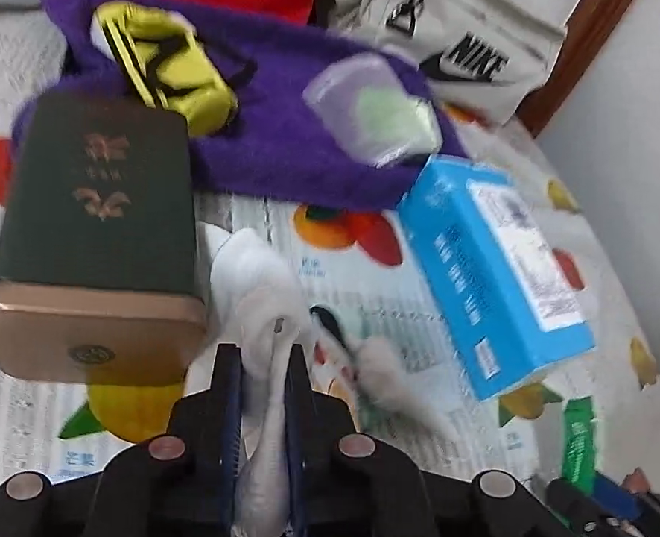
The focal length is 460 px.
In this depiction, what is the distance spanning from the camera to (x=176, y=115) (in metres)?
0.205

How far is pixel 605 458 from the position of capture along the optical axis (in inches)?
11.82

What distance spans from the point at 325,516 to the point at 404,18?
494 mm

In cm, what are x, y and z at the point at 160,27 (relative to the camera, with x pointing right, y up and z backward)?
(-11.3, 16.7, -26.9)

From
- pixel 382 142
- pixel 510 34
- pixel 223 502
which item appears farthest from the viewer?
pixel 510 34

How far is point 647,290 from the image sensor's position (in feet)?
1.924

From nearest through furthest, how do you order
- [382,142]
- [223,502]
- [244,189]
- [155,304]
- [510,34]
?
1. [223,502]
2. [155,304]
3. [244,189]
4. [382,142]
5. [510,34]

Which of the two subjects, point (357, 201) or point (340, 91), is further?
point (340, 91)

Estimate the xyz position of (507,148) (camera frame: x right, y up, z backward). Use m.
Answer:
(0.239, 0.152, -0.560)

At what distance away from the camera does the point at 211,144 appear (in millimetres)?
241

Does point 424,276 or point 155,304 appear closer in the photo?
point 155,304

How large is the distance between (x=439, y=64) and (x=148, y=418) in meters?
0.474

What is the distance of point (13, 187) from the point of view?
14.2 centimetres

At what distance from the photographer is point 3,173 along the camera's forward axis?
0.670ft

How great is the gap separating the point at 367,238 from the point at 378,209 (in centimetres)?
2.9

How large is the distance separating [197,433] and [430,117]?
36.6 centimetres

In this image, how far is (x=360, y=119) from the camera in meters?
0.362

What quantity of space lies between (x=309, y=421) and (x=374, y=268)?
212mm

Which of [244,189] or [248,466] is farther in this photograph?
[244,189]

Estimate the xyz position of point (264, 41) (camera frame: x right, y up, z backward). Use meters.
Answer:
(-0.057, 0.215, -0.394)

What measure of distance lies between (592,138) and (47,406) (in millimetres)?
821

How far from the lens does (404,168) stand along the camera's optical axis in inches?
12.63

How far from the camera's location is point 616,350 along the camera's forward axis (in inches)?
15.83
